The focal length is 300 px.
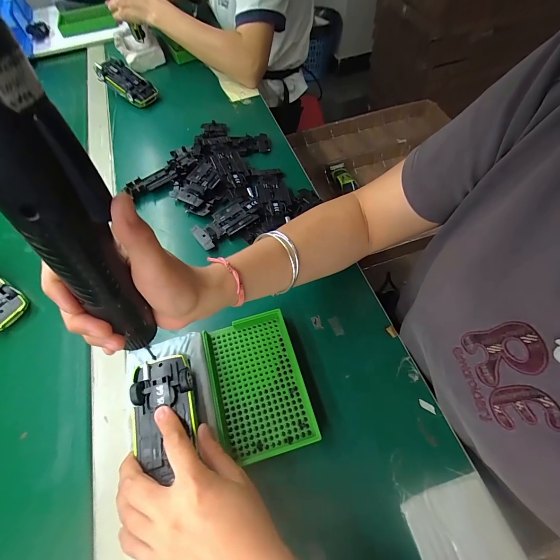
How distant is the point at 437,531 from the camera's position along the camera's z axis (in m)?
0.26

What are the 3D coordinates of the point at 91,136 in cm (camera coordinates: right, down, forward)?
(-36.2, -27.5, 57.1)

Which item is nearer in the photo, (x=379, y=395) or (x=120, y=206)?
(x=120, y=206)

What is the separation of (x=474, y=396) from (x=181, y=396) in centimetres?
23.8

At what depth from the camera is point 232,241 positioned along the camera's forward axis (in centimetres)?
41.6

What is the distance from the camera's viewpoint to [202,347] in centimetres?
31.6

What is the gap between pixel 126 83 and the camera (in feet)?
1.98

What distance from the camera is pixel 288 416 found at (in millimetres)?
294

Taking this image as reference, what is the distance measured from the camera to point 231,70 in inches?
23.38

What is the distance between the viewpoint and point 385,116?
2.860 feet

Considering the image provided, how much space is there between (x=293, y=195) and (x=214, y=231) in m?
0.13

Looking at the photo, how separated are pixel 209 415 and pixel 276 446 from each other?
2.76 inches

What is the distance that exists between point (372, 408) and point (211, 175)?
387 mm

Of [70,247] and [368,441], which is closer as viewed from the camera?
[70,247]

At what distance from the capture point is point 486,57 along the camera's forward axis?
1.08 meters

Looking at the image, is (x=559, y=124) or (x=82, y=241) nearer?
(x=82, y=241)

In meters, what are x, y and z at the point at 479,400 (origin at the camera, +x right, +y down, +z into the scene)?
(0.139, 0.084, 0.208)

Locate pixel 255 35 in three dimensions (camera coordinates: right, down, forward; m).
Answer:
(-0.049, -0.486, 0.592)

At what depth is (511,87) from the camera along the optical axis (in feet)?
0.67

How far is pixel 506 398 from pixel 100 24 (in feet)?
3.88

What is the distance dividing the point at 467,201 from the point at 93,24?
1085mm

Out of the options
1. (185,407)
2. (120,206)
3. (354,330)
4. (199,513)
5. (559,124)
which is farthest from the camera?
(354,330)

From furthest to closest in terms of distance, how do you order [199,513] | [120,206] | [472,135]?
[472,135], [199,513], [120,206]
